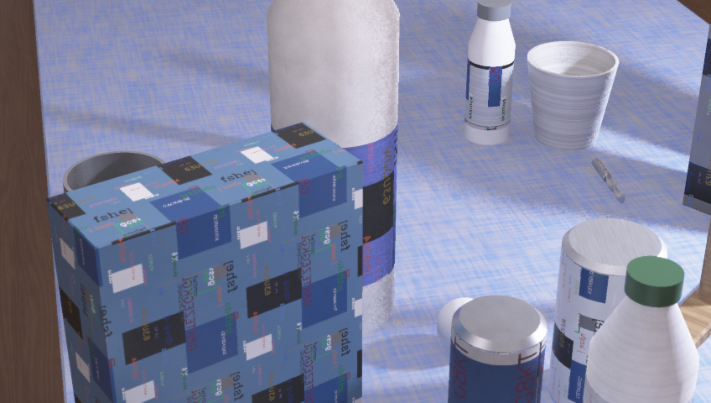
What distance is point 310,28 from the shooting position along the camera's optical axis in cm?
78.6

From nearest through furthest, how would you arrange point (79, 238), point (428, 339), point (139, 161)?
point (79, 238), point (428, 339), point (139, 161)

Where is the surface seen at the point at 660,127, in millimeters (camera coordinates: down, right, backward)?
(-72, 294, -1199)

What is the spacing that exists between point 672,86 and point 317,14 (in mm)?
607

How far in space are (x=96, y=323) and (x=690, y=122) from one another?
73.8 centimetres

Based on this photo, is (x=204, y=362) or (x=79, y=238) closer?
(x=79, y=238)

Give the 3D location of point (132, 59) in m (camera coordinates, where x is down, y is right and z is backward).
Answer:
(-0.153, -0.241, -1.341)

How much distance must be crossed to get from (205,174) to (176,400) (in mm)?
126

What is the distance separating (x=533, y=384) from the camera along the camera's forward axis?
690 millimetres

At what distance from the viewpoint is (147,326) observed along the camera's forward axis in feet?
2.142

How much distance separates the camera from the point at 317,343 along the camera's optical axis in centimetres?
73.3

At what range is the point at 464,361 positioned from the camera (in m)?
0.685

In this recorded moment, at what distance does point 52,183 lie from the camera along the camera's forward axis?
1.101 m

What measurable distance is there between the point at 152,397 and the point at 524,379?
204mm

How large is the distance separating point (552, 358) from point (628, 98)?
0.498 m

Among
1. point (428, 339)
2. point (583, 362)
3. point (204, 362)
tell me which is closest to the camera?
point (204, 362)

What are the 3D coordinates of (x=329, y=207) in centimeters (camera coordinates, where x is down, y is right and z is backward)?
(0.4, -1.4, -69.4)

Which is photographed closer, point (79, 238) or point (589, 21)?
point (79, 238)

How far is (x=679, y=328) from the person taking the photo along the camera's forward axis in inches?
25.97

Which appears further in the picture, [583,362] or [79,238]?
[583,362]

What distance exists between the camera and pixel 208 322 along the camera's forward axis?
26.64 inches

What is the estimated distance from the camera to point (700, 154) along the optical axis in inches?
40.82

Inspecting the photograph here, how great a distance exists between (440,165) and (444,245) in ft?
0.451
